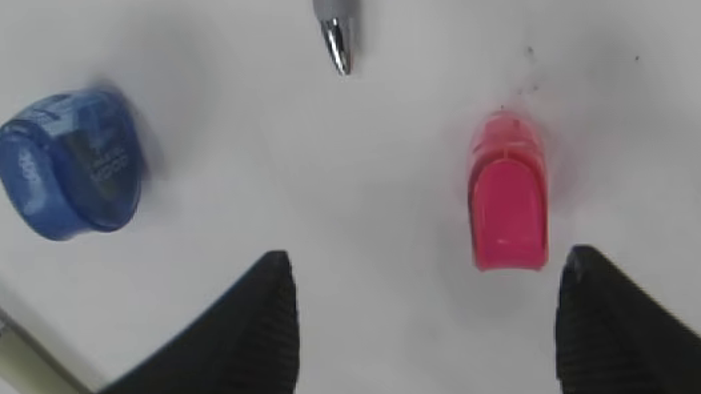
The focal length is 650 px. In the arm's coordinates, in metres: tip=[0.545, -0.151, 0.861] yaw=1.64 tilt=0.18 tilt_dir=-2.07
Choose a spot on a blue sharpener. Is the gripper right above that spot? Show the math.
Blue sharpener: pixel (75, 164)
Going straight down, the gripper lands at: (454, 137)
Offset right in the image ≈ -0.097 m
Offset up in the image ≈ -0.001 m
Image right, in the arm's axes = (cos(yaw), sin(yaw)) = (cos(1.64), sin(1.64)) = (-0.069, 0.998)
Image up, in the arm's axes = (-sin(yaw), cos(yaw)) = (-0.998, -0.069)
Move = offset right × image right + offset up × image up = -0.097 × (-0.069, 0.998) + (-0.001) × (-0.998, -0.069) = (0.008, -0.097) m
New position = tip + move = (0.545, -0.151) + (0.008, -0.097) = (0.553, -0.248) m
Length of the move = √(0.008² + (-0.097)²) = 0.097 m
Lined up (within 0.02 m)? 0.097 ≥ 0.02, so no
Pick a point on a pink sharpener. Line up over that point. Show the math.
Pink sharpener: pixel (508, 202)
Going straight down, the gripper lands at: (454, 137)
Offset right in the image ≈ 0.016 m
Offset up in the image ≈ -0.003 m
Image right, in the arm's axes = (cos(yaw), sin(yaw)) = (cos(1.64), sin(1.64)) = (-0.069, 0.998)
Image up, in the arm's axes = (-sin(yaw), cos(yaw)) = (-0.998, -0.069)
Move = offset right × image right + offset up × image up = 0.016 × (-0.069, 0.998) + (-0.003) × (-0.998, -0.069) = (0.002, 0.016) m
New position = tip + move = (0.545, -0.151) + (0.002, 0.016) = (0.547, -0.135) m
Length of the move = √(0.002² + 0.016²) = 0.016 m
Already lined up (within 0.02 m)? 0.016 < 0.02, so yes
